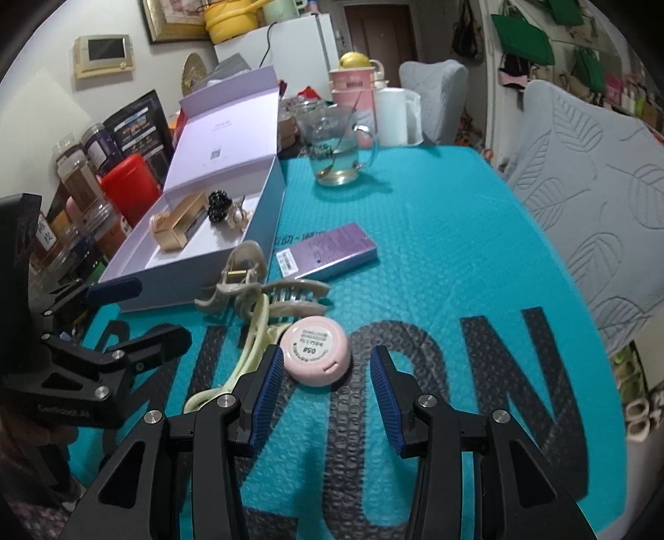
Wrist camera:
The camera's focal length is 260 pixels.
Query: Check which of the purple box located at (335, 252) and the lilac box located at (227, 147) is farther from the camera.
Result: the lilac box
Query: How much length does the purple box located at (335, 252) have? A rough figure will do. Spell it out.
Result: nine centimetres
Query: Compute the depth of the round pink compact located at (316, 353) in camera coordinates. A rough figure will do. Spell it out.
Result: sixteen centimetres
